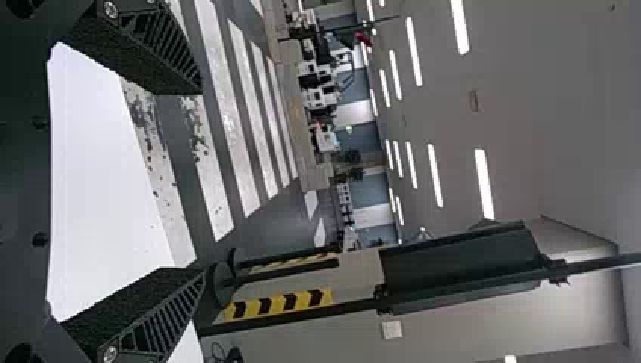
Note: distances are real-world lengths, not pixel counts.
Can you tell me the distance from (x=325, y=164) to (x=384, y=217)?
21.058ft

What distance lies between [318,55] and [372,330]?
339.21 inches

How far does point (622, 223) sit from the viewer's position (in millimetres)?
2010

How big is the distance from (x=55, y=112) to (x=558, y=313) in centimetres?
280.2

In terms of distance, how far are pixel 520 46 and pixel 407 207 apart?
8.267 m

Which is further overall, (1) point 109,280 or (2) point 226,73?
(2) point 226,73

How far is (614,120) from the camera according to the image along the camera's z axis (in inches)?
75.76

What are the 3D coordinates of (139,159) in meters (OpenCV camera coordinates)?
(-0.337, -0.037, 0.592)

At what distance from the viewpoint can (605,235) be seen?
2.171m

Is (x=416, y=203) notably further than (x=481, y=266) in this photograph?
Yes

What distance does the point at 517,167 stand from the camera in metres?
3.150

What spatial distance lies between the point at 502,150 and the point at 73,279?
3708mm

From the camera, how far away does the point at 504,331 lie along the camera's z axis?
2228 mm

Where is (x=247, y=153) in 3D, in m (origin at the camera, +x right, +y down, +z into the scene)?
(-0.860, -0.291, 3.600)

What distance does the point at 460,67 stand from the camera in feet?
13.558

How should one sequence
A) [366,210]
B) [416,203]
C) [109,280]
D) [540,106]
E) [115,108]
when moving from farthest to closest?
[366,210] > [416,203] > [540,106] > [115,108] > [109,280]

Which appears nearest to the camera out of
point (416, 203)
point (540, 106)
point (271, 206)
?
point (540, 106)

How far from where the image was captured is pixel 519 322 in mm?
2219

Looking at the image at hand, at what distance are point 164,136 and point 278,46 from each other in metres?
4.780

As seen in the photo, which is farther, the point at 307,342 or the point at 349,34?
the point at 349,34

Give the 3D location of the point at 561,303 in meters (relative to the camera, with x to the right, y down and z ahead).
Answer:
(1.592, 0.832, 2.195)

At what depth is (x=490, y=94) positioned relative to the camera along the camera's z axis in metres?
3.427

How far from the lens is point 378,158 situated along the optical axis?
45.217 feet
